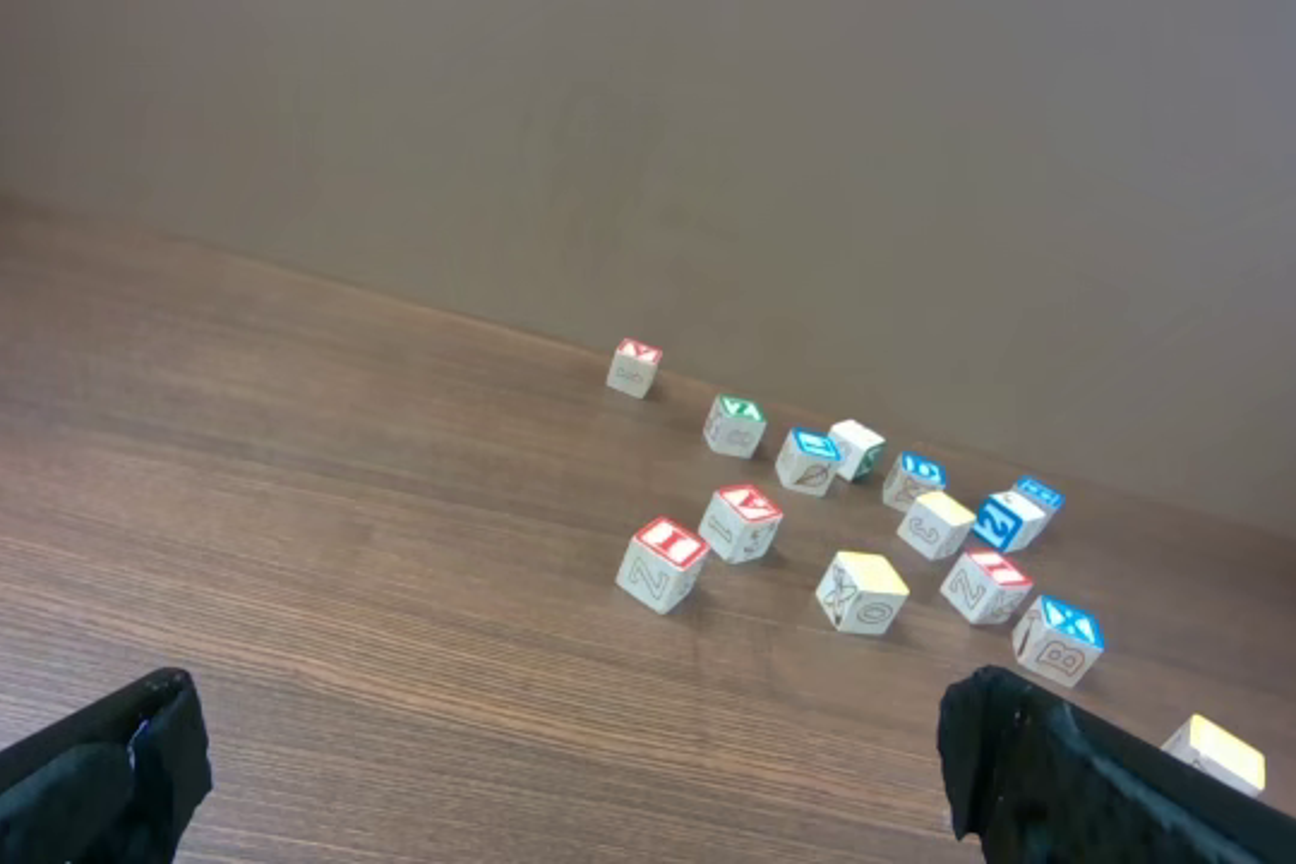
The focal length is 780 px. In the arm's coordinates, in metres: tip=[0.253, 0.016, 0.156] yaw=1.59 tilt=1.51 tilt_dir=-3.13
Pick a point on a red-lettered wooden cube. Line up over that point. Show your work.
Red-lettered wooden cube: at (668, 550)
Where the gripper would land: below the image
Error right in the image ≈ 0.077 m
Error up in the image ≈ 0.231 m
Image right, in the arm's axes = (cos(yaw), sin(yaw)) = (cos(1.59), sin(1.59)) = (-0.019, 1.000)
Image up, in the arm's axes = (-sin(yaw), cos(yaw)) = (-1.000, -0.019)
Move = error right × image right + error up × image up = 0.077 × (-0.019, 1.000) + 0.231 × (-1.000, -0.019) = (-0.232, 0.073) m
Target = tip + move = (0.253, 0.016) + (-0.232, 0.073) = (0.021, 0.089) m
Distance to move = √((-0.232)² + 0.073²) = 0.243 m
Lined up before moving (within 0.02 m)? 0.243 ≥ 0.02, so no
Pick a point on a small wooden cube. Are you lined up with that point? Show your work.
Small wooden cube: at (860, 591)
Where the gripper would land: below the image
Error right in the image ≈ 0.180 m
Error up in the image ≈ 0.235 m
Image right, in the arm's axes = (cos(yaw), sin(yaw)) = (cos(1.59), sin(1.59)) = (-0.019, 1.000)
Image up, in the arm's axes = (-sin(yaw), cos(yaw)) = (-1.000, -0.019)
Move = error right × image right + error up × image up = 0.180 × (-0.019, 1.000) + 0.235 × (-1.000, -0.019) = (-0.238, 0.176) m
Target = tip + move = (0.253, 0.016) + (-0.238, 0.176) = (0.015, 0.192) m
Distance to move = √((-0.238)² + 0.176²) = 0.296 m
Lined up (within 0.02 m)? 0.296 ≥ 0.02, so no
